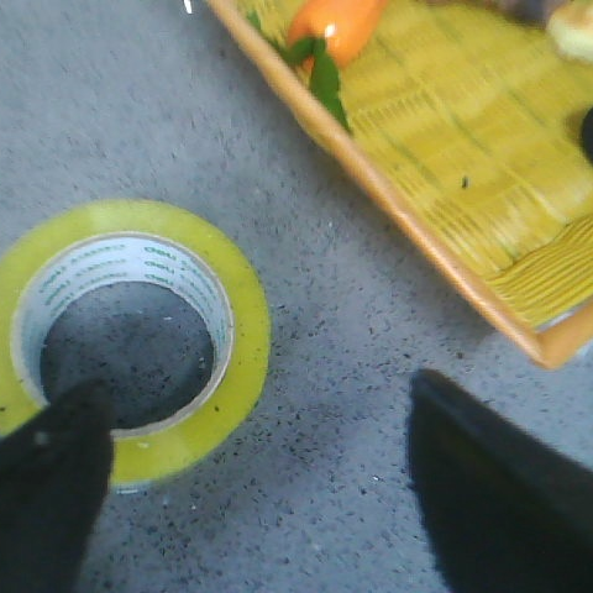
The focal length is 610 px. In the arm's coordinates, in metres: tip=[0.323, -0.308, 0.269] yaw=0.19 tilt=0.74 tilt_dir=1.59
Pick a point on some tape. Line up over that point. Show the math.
Tape: pixel (108, 241)
Going straight down, the gripper lands at: (188, 479)
Error right in the image ≈ -0.042 m
Error up in the image ≈ 0.088 m
Image right, in the arm's axes = (cos(yaw), sin(yaw)) = (cos(0.19), sin(0.19)) = (0.982, 0.189)
Image up, in the arm's axes = (-sin(yaw), cos(yaw)) = (-0.189, 0.982)
Move = error right × image right + error up × image up = -0.042 × (0.982, 0.189) + 0.088 × (-0.189, 0.982) = (-0.058, 0.078) m
Goal = tip + move = (0.323, -0.308) + (-0.058, 0.078) = (0.265, -0.230) m
Distance to move = √((-0.058)² + 0.078²) = 0.097 m
Lined up already (within 0.02 m)? 0.097 ≥ 0.02, so no
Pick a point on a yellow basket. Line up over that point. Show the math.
Yellow basket: pixel (465, 105)
Going straight down, the gripper lands at: (188, 479)
Error right in the image ≈ 0.144 m
Error up in the image ≈ 0.208 m
Image right, in the arm's axes = (cos(yaw), sin(yaw)) = (cos(0.19), sin(0.19)) = (0.982, 0.189)
Image up, in the arm's axes = (-sin(yaw), cos(yaw)) = (-0.189, 0.982)
Move = error right × image right + error up × image up = 0.144 × (0.982, 0.189) + 0.208 × (-0.189, 0.982) = (0.102, 0.231) m
Goal = tip + move = (0.323, -0.308) + (0.102, 0.231) = (0.425, -0.077) m
Distance to move = √(0.102² + 0.231²) = 0.253 m
Lined up already (within 0.02 m)? 0.253 ≥ 0.02, so no
